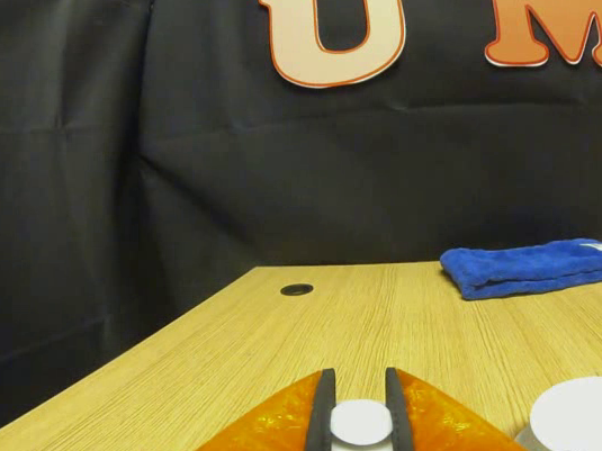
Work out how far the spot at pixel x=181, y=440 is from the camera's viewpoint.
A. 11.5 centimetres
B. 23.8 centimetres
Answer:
B.
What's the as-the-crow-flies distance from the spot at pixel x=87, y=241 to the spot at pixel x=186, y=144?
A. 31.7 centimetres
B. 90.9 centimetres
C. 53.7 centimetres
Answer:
A.
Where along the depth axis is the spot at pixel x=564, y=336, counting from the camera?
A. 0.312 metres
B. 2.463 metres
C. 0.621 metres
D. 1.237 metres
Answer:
A.
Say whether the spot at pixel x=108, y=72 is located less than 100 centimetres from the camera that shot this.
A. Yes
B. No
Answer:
A.
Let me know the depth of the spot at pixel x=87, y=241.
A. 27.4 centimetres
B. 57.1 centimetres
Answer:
B.
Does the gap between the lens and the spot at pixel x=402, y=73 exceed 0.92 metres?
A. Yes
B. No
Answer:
B.
